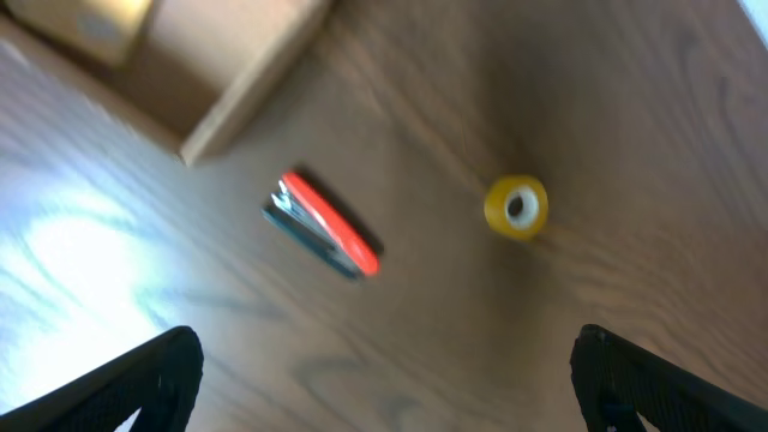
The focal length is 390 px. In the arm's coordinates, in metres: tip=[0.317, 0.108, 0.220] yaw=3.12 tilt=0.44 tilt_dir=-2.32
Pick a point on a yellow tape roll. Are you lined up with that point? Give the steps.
Yellow tape roll: pixel (516, 199)
Spot straight below the gripper: (298, 231)
Gap right in the image: about 0.199 m
Gap up in the image: about 0.021 m
Image right, in the arm's axes = (cos(yaw), sin(yaw)) = (cos(3.12), sin(3.12)) = (-1.000, 0.022)
Image up, in the arm's axes = (-sin(yaw), cos(yaw)) = (-0.022, -1.000)
Move = gap right * image right + gap up * image up = 0.199 * (-1.000, 0.022) + 0.021 * (-0.022, -1.000) = (-0.199, -0.017) m
Target = tip + move = (0.317, 0.108) + (-0.199, -0.017) = (0.118, 0.091) m
Distance to move = sqrt((-0.199)^2 + (-0.017)^2) = 0.200 m
Lined up (within 0.02 m)? 0.200 >= 0.02, so no
